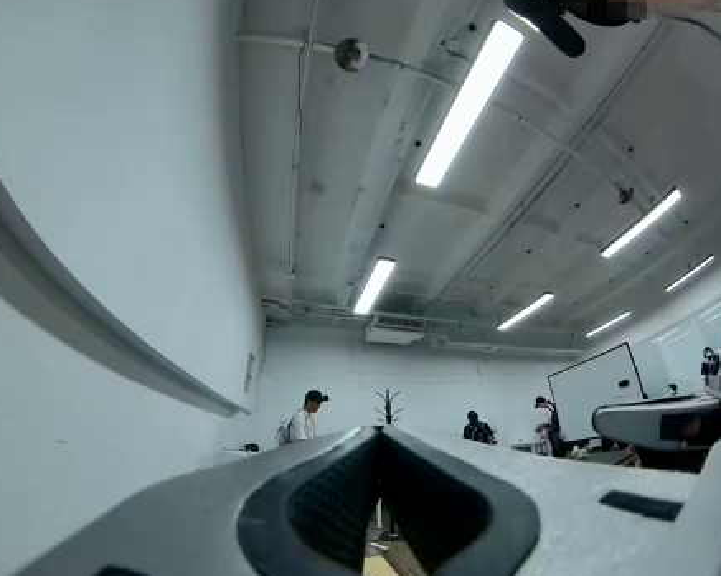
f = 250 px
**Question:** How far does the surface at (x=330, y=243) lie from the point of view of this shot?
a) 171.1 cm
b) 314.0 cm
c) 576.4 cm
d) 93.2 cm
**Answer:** b)

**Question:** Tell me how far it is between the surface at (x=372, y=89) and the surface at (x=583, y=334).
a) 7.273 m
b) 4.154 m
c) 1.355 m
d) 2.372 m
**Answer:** a)

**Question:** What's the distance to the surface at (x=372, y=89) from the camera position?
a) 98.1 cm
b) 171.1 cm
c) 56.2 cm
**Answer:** b)

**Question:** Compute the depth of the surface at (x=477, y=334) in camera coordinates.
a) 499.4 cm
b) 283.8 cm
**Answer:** a)

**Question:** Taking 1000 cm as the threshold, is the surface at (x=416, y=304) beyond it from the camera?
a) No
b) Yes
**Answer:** a)

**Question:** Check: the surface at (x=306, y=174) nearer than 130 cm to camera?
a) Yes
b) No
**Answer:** b)

